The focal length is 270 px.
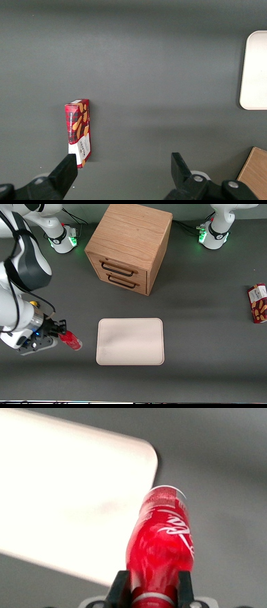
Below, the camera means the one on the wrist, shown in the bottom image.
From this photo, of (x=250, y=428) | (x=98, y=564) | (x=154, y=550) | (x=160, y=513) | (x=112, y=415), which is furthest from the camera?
(x=98, y=564)

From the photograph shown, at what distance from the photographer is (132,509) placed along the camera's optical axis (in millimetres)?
485

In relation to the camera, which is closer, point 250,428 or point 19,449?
point 250,428

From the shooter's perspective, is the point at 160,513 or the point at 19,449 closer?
the point at 160,513

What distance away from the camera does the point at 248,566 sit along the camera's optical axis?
465 millimetres

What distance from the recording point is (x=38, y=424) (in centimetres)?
50.5

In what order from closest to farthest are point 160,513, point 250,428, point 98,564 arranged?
point 160,513, point 250,428, point 98,564

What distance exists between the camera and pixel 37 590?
54.9 cm

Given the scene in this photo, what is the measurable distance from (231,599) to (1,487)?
0.48m

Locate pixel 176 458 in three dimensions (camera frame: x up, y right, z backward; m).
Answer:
(0.089, 0.078, -0.472)

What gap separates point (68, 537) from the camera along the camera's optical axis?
0.52 meters

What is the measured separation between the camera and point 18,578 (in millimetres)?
554

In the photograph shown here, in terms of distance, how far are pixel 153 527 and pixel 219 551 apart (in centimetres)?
33.9

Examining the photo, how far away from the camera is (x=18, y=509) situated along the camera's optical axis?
0.53 meters

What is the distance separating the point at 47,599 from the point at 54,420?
343 mm

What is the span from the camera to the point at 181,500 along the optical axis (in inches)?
8.77

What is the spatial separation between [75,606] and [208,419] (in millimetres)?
430

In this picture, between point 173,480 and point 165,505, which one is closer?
point 165,505

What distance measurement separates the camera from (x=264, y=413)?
0.43 meters

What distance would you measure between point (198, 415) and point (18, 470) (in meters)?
0.35

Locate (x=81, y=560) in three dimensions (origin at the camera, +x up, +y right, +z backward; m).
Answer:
(-0.099, -0.097, -0.524)

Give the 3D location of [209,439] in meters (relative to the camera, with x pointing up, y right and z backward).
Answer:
(0.122, 0.135, -0.456)

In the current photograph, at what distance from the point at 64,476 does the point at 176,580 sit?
406 millimetres
